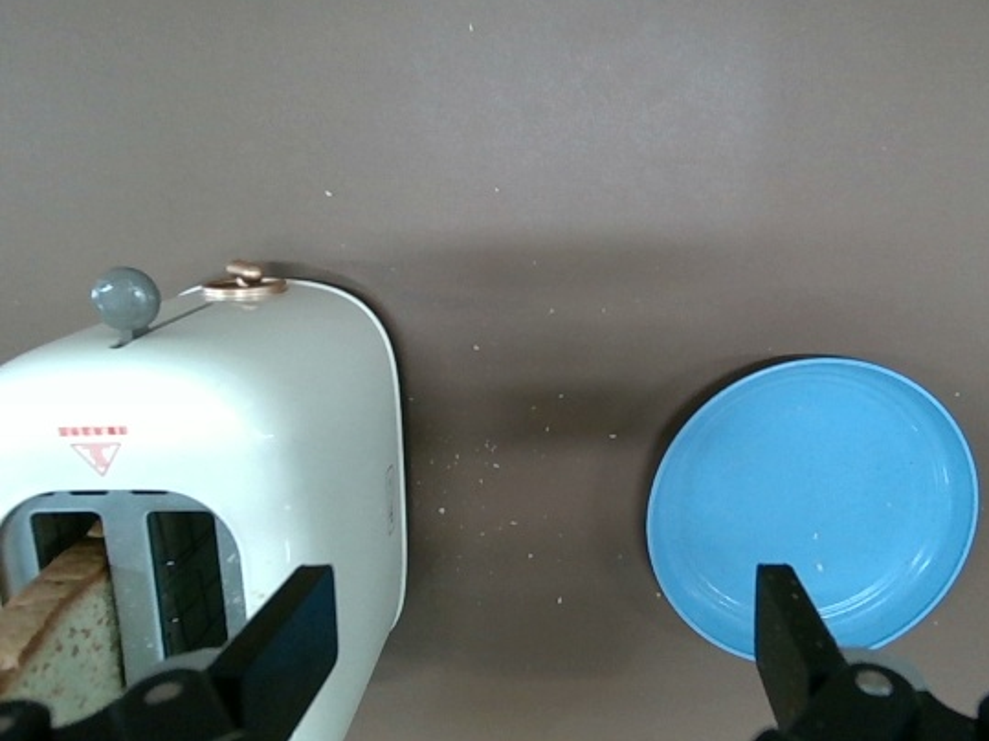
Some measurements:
The toaster at (222, 430) lies roughly one hundred fifty-five millimetres from the fingertips.
For a straight-on approach to the bread slice at (59, 624), shift the end effector one hundred seventy-three millimetres left and fifty-three millimetres down.
Horizontally, the blue plate at (821, 466) is offset from the gripper to the right.
The blue plate at (821, 466) lies ahead of the gripper tips, along the gripper axis, by two hundred sixty-five millimetres.
From the viewpoint of this photo, the bread slice at (59, 624) is two hundred forty-three millimetres away.
